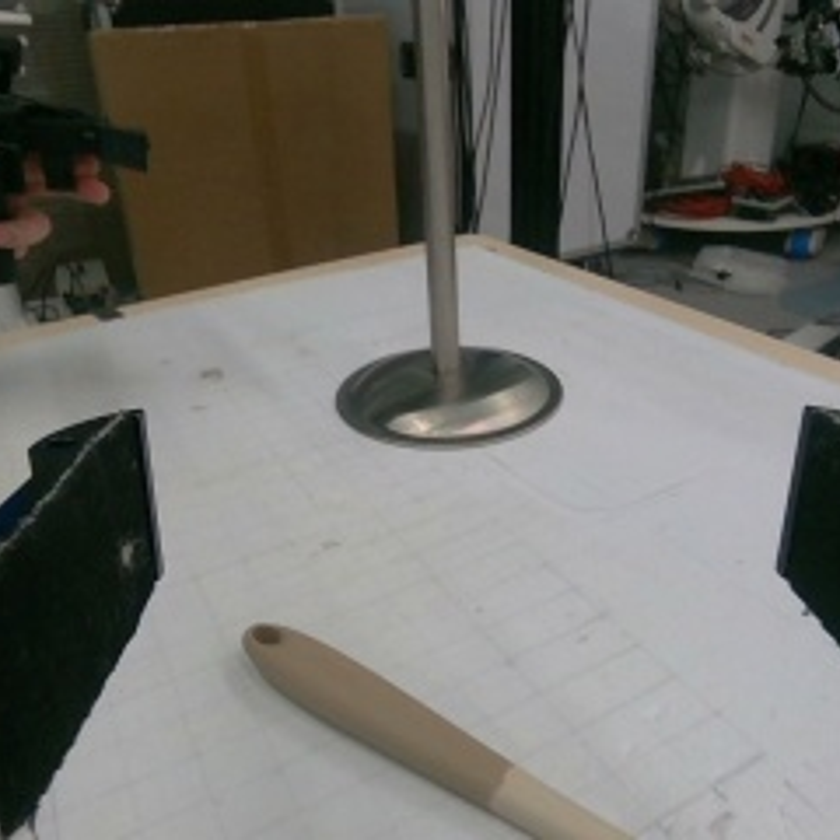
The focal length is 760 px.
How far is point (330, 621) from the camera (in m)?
0.320
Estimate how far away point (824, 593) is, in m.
0.087
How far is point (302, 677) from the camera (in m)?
0.272
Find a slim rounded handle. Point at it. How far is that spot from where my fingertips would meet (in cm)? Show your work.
Where the fingertips would meet: pixel (448, 463), depth ≈ 11.2 cm
Slim rounded handle: pixel (418, 726), depth ≈ 25.1 cm
Ahead = object depth − fingertip depth = 25.1 − 11.2 = 13.9 cm
Right of the fingertips ≈ 0.1 cm
Down from the fingertips ≈ 9.5 cm
Total distance = √(ahead² + right² + down²) = √(13.9² + 0.1² + 9.5²) = 16.8 cm
